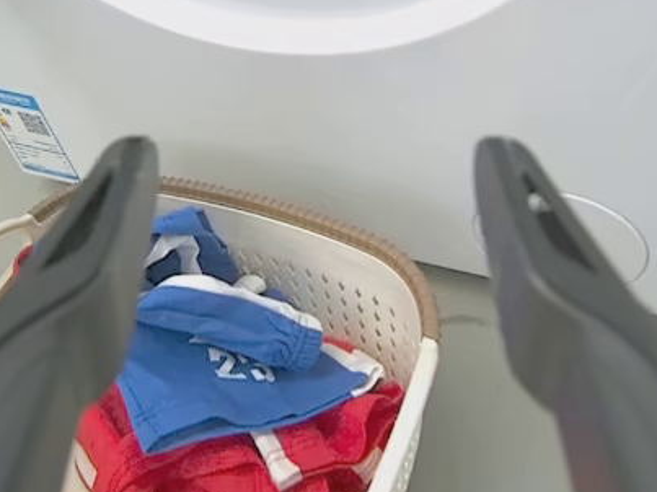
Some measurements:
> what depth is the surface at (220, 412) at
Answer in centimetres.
46.3
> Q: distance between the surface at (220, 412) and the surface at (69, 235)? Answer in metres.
0.384
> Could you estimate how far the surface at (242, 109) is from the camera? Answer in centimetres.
55.1
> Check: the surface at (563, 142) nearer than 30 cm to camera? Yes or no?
No
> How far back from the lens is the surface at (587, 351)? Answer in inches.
3.2
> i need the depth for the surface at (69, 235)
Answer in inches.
3.6
